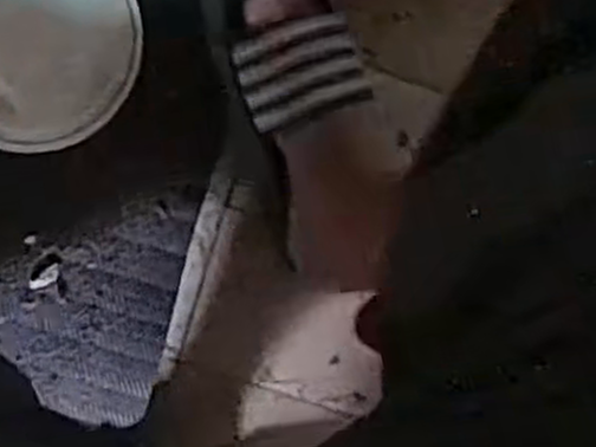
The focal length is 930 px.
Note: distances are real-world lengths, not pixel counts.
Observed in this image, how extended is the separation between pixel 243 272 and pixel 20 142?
0.663 feet

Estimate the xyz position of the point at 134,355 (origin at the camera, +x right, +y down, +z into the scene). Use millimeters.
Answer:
(-129, 104, 743)

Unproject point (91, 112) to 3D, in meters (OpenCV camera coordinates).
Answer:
(-0.159, -0.084, 0.716)

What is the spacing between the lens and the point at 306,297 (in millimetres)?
752

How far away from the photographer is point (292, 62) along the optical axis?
2.230 feet

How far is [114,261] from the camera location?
2.412ft

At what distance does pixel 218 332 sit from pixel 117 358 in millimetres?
82

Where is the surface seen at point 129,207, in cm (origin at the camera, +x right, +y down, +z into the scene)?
(-13.2, -1.1, 73.8)

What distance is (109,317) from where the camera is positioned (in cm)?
73.5

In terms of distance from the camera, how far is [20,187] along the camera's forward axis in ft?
2.31

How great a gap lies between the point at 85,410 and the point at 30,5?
317mm

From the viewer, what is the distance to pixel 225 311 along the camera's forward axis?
76.1 cm

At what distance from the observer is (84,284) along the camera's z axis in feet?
2.39

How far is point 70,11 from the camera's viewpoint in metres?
0.70

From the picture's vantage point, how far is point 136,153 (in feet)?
2.42
